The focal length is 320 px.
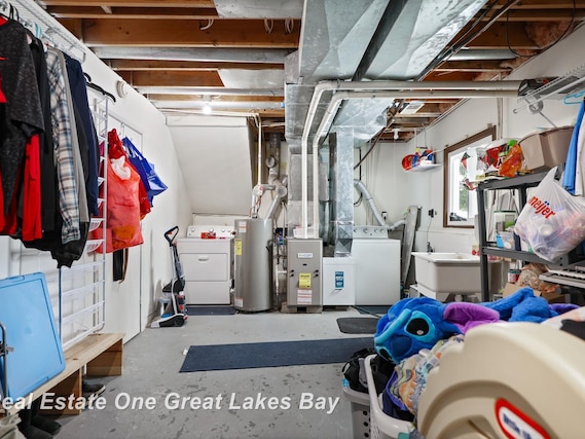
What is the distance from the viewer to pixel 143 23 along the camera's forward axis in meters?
2.37

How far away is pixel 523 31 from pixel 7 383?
3825 millimetres

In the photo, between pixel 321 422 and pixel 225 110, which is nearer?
pixel 321 422

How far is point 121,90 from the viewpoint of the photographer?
269cm

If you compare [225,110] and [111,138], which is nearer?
[111,138]

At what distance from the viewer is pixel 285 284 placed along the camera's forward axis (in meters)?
4.25

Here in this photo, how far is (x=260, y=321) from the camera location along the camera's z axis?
11.5ft

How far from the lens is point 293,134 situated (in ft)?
12.9

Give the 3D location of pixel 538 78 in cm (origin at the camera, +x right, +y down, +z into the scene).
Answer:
(188, -108, 245)

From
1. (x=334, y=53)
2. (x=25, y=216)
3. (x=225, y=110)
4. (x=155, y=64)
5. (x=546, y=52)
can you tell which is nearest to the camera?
(x=25, y=216)

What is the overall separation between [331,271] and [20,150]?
10.7ft

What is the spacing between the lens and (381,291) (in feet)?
13.7

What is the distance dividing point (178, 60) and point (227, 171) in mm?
1923

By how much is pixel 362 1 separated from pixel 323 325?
9.31 feet

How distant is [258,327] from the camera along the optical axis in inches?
129

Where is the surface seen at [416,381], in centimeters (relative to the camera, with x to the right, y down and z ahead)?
(29, 37, 73)

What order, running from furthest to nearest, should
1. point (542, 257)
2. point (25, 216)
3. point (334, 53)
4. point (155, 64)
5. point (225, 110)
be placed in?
point (225, 110), point (155, 64), point (334, 53), point (542, 257), point (25, 216)

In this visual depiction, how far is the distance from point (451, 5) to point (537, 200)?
1.06 metres

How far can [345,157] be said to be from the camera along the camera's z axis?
3.97 meters

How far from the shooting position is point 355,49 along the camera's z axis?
2008 mm

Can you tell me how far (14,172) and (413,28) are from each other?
6.54 feet

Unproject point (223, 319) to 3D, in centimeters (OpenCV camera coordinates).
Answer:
(-78, 113, 354)
